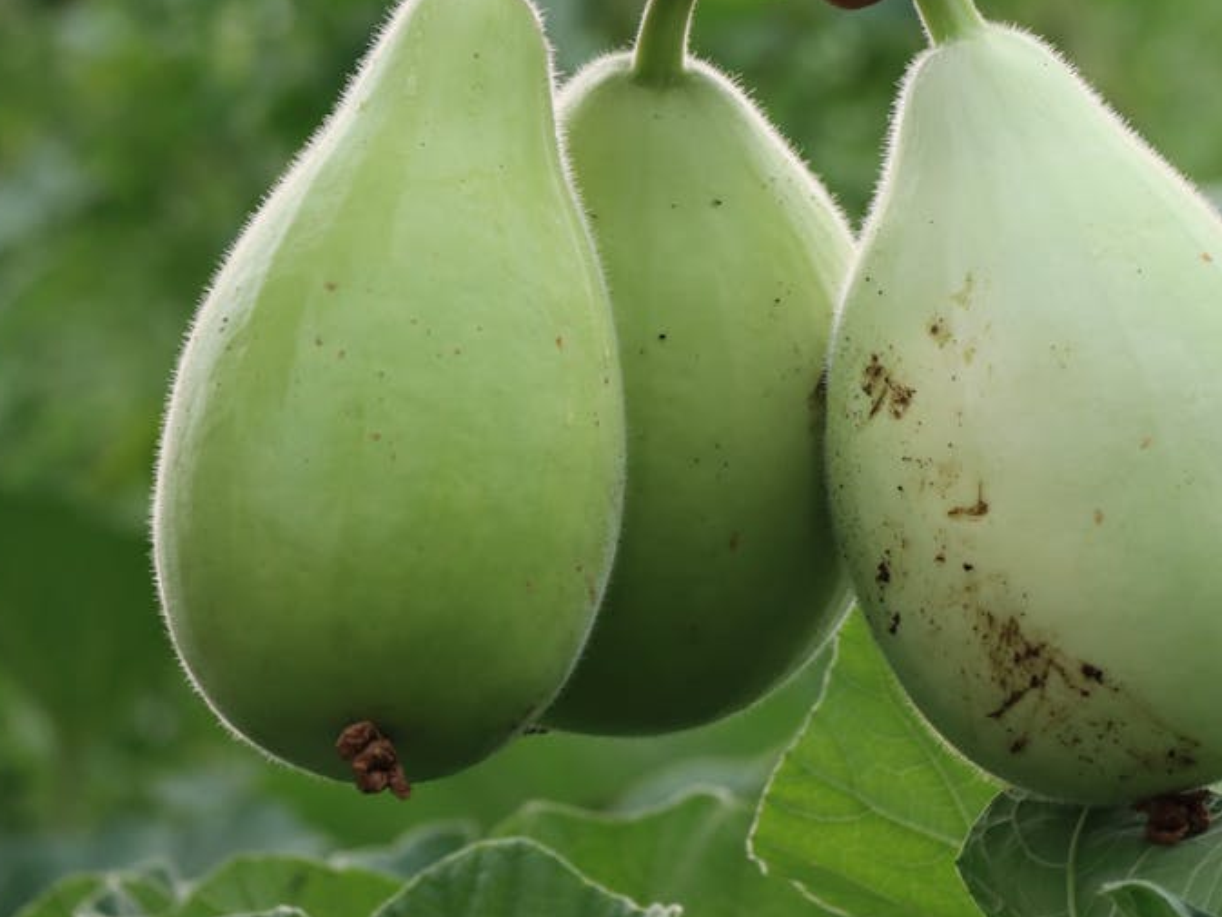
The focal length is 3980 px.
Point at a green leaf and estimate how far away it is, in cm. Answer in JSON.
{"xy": [872, 801], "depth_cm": 111.7}
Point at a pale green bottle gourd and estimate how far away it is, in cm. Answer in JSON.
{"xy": [1074, 434], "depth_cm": 95.6}
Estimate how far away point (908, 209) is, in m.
1.01
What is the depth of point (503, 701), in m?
0.97
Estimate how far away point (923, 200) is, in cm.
100.4
